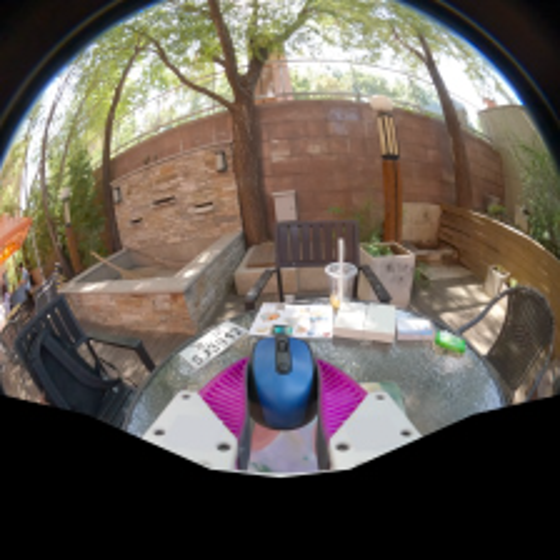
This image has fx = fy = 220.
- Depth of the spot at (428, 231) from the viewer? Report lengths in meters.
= 2.95
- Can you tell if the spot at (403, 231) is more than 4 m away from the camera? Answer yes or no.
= no
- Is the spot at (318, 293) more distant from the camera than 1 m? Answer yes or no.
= yes
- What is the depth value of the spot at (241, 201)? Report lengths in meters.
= 3.00
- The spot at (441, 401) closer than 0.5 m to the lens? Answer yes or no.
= yes
